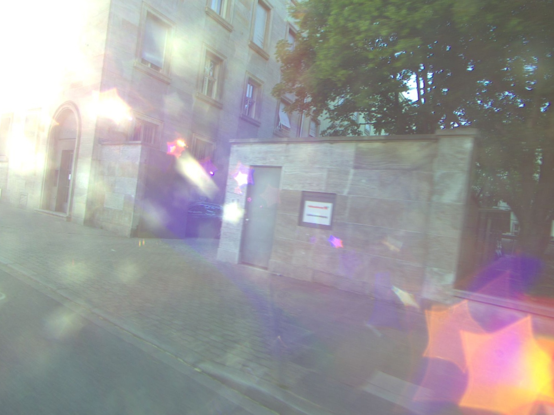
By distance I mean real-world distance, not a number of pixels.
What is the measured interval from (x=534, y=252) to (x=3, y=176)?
22.2 metres

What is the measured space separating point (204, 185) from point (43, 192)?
6.96 meters

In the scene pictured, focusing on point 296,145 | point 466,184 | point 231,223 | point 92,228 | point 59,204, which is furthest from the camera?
point 59,204

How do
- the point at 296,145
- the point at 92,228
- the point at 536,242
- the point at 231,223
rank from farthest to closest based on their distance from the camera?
the point at 92,228
the point at 231,223
the point at 296,145
the point at 536,242

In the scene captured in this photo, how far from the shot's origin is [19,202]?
16106 mm

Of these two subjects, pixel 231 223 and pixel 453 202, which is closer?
pixel 453 202

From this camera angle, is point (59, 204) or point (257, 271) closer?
point (257, 271)

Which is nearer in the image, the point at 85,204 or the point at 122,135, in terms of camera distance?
the point at 85,204

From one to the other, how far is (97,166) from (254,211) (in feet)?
25.0

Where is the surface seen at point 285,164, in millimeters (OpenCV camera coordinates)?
(207, -984, 8174)

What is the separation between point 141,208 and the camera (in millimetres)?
11650

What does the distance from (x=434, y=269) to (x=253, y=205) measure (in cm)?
447

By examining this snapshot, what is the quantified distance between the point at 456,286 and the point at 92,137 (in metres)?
12.7

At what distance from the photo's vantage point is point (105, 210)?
40.8 ft

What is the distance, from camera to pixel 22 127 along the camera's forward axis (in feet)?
54.5

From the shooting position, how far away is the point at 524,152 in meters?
5.97

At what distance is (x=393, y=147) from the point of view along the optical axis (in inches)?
267

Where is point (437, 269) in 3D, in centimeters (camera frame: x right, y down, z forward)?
(277, 103, 590)

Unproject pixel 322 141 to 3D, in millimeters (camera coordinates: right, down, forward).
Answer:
(1015, -1407, 7648)

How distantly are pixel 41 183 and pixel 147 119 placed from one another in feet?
18.4

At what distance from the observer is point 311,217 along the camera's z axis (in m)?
7.75

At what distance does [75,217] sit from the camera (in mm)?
12957

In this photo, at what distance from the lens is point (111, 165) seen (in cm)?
1242
